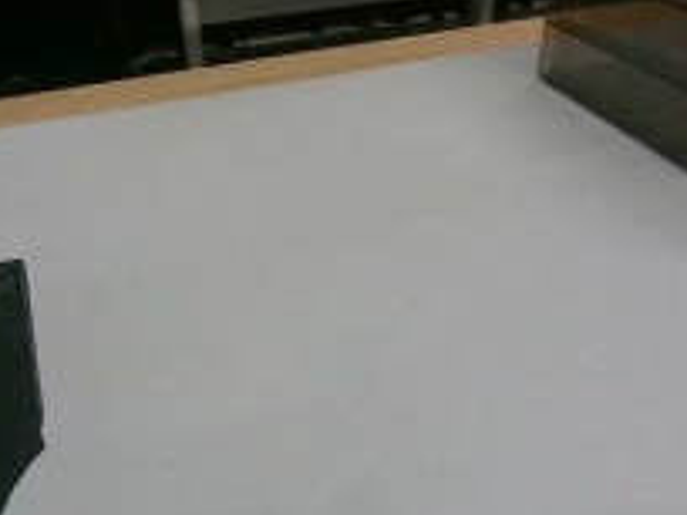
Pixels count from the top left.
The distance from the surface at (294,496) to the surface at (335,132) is 9.0 in.
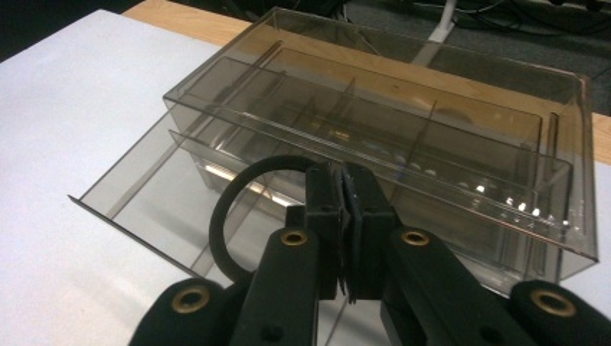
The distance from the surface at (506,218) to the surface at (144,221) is 10.2 in.
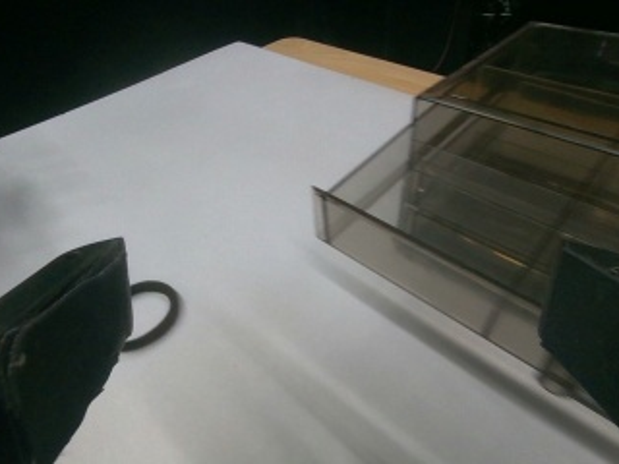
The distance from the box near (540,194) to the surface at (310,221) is 6.0 in.
